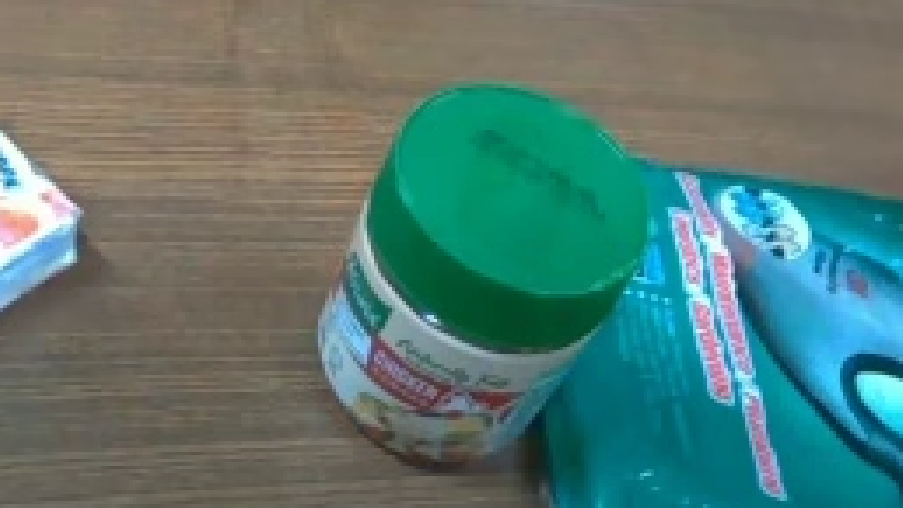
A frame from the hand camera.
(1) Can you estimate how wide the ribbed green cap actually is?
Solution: Approx. 6.1 cm
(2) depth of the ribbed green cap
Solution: Approx. 27.1 cm
